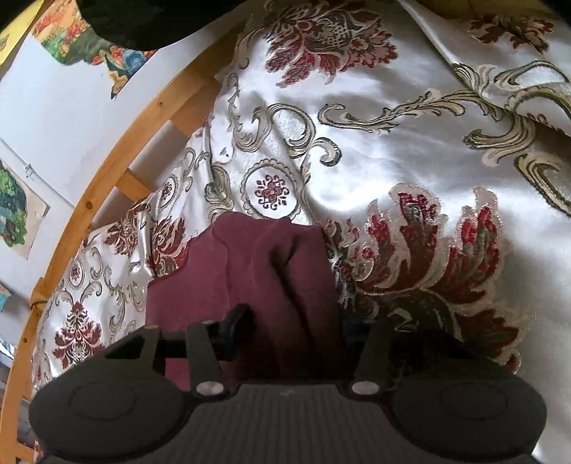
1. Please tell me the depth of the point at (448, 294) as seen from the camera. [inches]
Its depth is about 3.8 in.
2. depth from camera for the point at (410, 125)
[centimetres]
About 15.5 cm.
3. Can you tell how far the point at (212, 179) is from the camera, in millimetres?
Depth: 309 mm.
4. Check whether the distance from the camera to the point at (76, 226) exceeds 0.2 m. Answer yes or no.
Yes
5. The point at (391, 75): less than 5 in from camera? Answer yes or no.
No
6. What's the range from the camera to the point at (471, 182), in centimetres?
Estimated at 9.3 cm.
